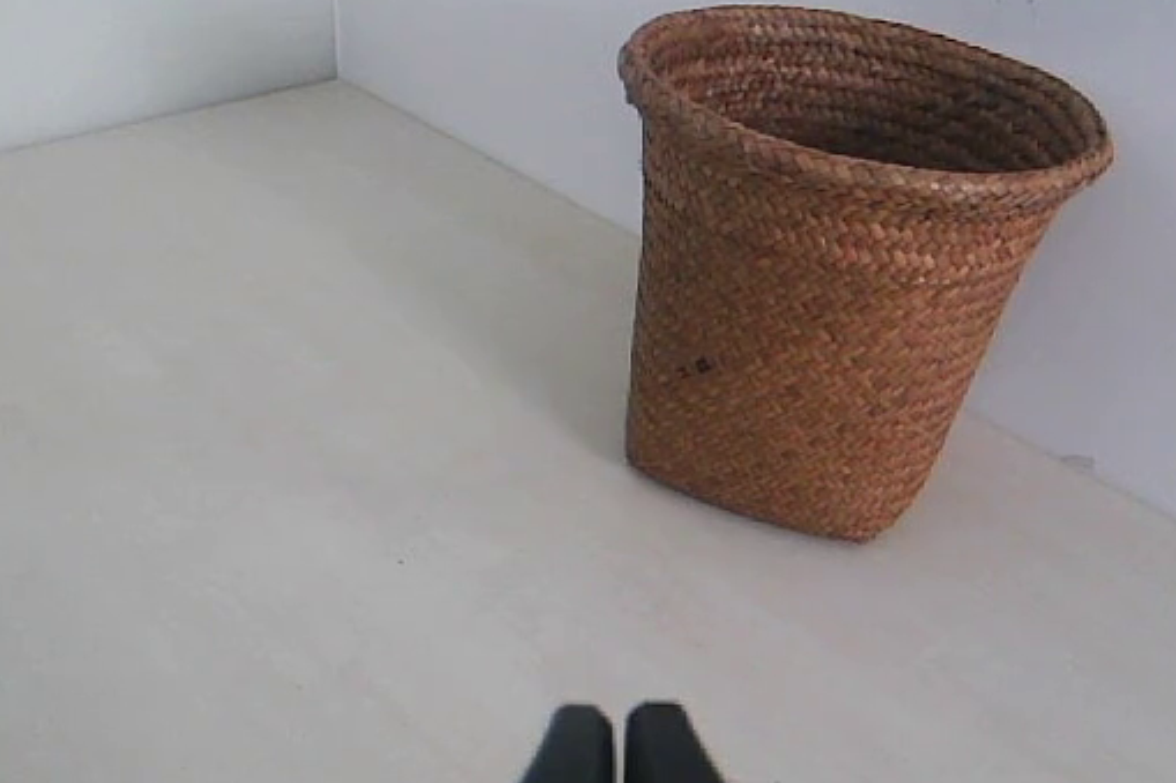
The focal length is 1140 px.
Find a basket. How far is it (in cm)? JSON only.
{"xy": [823, 319], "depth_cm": 56.1}
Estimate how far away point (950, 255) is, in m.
0.540
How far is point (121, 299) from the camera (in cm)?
79.0
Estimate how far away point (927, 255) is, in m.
0.536
